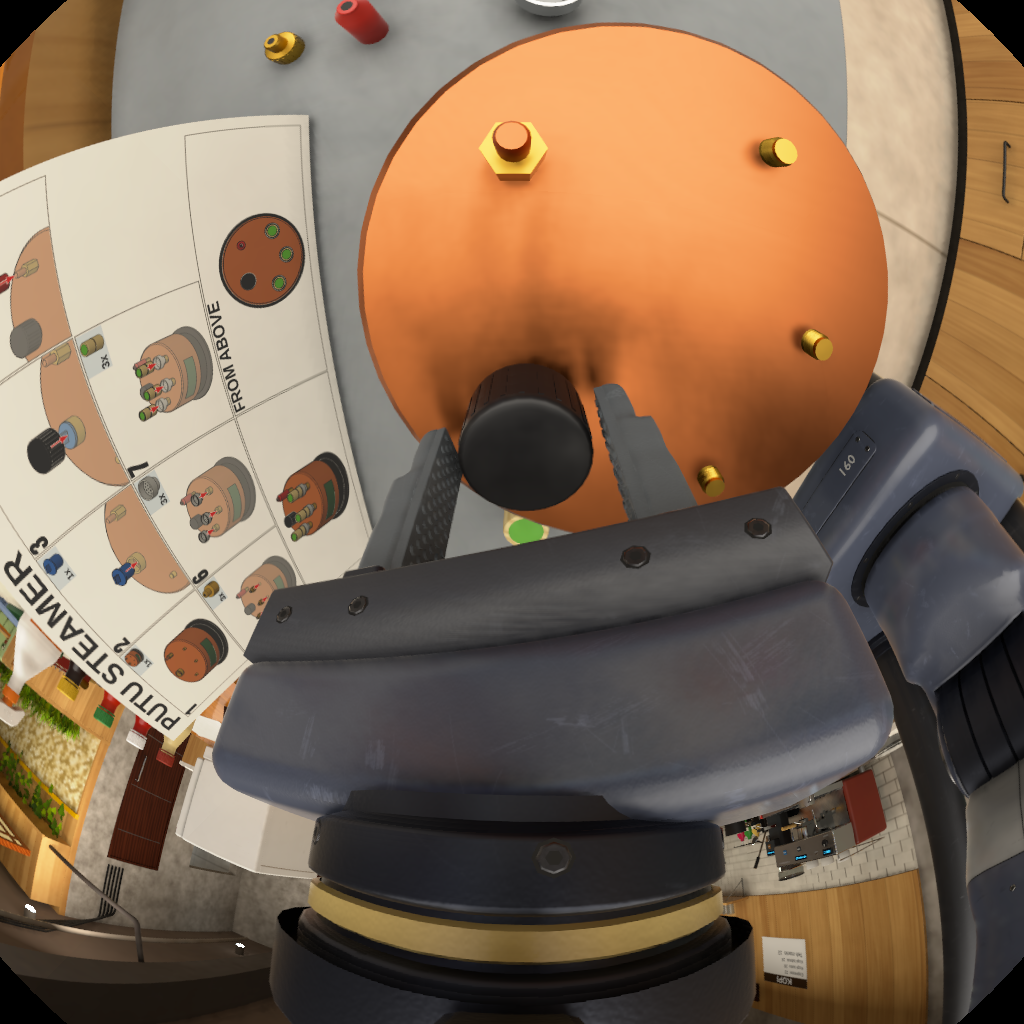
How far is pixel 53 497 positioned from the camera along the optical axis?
12.9 centimetres

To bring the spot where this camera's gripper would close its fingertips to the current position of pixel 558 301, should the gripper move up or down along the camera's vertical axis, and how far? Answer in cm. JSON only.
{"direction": "up", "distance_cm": 4.6}

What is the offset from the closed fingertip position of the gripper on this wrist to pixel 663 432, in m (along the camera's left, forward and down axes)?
(-0.062, 0.018, -0.004)

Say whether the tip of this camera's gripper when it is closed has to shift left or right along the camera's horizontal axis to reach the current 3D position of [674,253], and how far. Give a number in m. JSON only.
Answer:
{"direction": "right", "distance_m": 0.055}

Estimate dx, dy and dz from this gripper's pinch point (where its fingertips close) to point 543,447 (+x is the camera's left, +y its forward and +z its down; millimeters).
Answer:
(-5, -21, 11)

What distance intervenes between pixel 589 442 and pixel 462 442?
0.136 ft

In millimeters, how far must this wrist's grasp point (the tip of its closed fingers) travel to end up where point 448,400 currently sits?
37

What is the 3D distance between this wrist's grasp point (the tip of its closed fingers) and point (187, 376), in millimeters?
222

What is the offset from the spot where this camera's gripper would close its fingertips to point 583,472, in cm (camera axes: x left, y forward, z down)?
(-2.0, -1.5, 1.8)

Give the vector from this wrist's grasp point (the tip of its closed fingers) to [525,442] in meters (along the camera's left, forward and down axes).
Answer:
(0.001, -0.022, 0.009)

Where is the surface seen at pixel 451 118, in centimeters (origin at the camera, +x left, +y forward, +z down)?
(2.0, 9.2, -13.3)

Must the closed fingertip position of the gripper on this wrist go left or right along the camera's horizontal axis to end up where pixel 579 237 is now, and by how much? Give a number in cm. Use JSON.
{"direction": "right", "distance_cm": 1.9}

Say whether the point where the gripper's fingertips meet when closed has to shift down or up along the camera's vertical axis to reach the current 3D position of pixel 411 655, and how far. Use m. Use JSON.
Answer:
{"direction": "down", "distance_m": 0.055}

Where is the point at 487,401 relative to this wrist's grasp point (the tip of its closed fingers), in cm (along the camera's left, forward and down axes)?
(1.3, -2.7, -0.3)

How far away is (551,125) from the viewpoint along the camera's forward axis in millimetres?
93

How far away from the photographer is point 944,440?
16.6 cm

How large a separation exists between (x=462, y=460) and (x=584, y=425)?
4.2 centimetres

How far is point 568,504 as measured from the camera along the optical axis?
0.199 m

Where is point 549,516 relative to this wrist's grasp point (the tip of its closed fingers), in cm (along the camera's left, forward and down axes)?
(-1.4, 5.1, 3.4)

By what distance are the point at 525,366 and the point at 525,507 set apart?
0.052 metres
